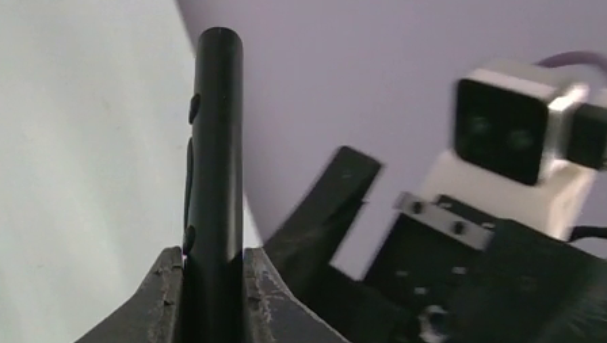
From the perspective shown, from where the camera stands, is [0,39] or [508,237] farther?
[0,39]

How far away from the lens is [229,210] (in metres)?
0.135

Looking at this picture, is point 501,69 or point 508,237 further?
point 501,69

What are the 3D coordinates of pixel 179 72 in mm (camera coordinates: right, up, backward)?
(-192, 151, -877)

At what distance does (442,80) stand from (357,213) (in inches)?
24.65

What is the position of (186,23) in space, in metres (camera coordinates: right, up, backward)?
(-0.200, 0.248, -0.969)

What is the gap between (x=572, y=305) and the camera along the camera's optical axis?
0.684 ft

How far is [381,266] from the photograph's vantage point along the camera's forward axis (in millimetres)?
266

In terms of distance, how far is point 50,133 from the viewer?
60.6cm

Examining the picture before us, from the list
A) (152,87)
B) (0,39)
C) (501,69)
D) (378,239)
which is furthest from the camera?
(378,239)

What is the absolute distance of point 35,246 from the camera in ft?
1.770

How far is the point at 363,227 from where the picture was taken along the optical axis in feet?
2.952

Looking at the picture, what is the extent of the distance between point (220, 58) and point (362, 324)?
0.142 meters

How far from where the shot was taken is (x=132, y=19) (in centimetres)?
81.4

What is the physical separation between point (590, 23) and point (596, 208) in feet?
0.747

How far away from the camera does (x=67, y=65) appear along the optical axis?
66.5 cm

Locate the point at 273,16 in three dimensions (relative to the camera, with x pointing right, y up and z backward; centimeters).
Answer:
(-5.3, 24.5, -93.5)

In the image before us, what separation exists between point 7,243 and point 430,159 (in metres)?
0.575

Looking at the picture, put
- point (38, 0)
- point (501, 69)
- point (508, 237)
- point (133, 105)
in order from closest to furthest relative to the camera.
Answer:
point (508, 237)
point (501, 69)
point (38, 0)
point (133, 105)

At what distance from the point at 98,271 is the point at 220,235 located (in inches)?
20.42

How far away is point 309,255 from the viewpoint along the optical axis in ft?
0.796

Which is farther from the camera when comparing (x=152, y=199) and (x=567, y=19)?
(x=567, y=19)

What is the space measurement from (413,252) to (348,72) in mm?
658
